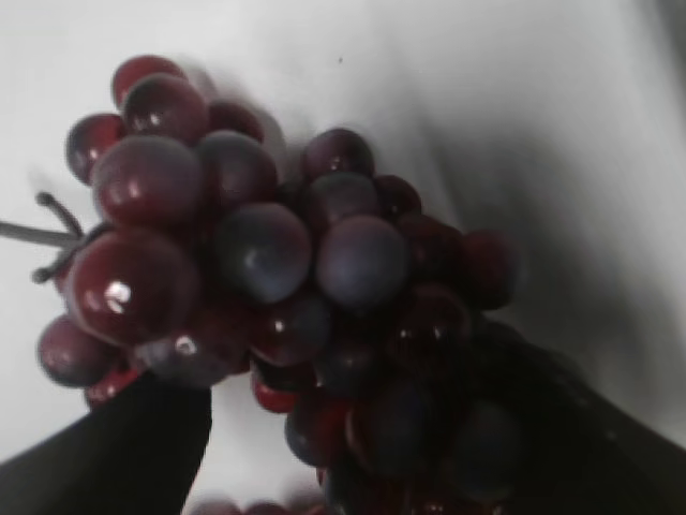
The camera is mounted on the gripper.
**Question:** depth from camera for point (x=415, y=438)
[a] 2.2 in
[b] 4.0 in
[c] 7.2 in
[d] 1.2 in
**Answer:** [b]

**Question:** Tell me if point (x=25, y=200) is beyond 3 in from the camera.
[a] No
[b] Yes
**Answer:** [b]

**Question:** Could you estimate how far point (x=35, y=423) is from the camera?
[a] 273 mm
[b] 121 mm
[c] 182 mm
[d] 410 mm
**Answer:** [c]

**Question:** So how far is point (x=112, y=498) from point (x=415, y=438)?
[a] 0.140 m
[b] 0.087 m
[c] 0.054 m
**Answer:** [c]

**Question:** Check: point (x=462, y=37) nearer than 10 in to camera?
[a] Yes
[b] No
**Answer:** [a]

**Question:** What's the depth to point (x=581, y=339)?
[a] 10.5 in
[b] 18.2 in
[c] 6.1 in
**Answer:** [c]

